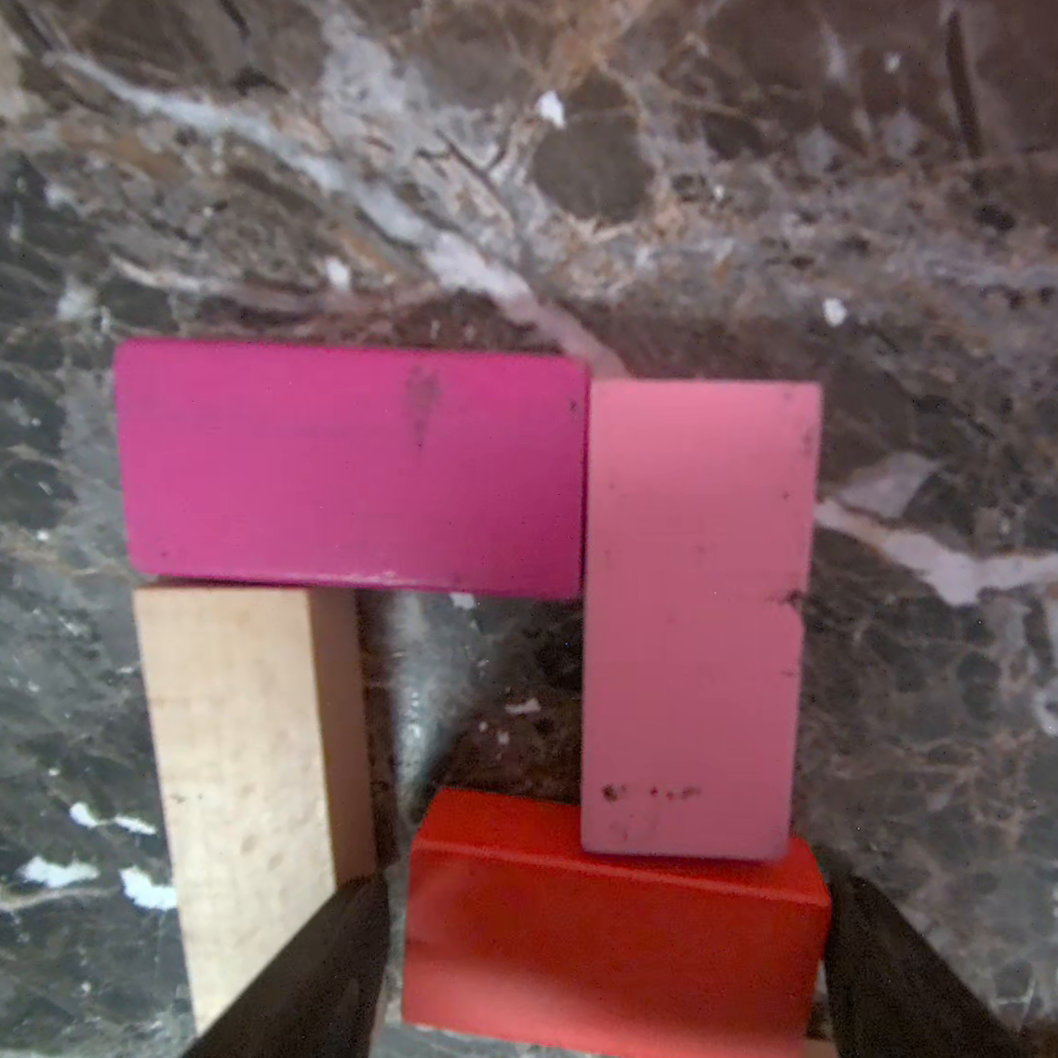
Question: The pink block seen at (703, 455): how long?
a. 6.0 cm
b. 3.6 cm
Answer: a

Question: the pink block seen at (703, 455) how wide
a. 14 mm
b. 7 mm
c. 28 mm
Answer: c

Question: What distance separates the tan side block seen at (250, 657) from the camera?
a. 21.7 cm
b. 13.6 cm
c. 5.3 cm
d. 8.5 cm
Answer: d

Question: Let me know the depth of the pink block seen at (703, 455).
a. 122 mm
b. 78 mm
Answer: b

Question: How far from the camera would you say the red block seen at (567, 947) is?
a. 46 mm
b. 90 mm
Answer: b

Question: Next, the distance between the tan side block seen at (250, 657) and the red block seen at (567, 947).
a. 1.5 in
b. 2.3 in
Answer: b

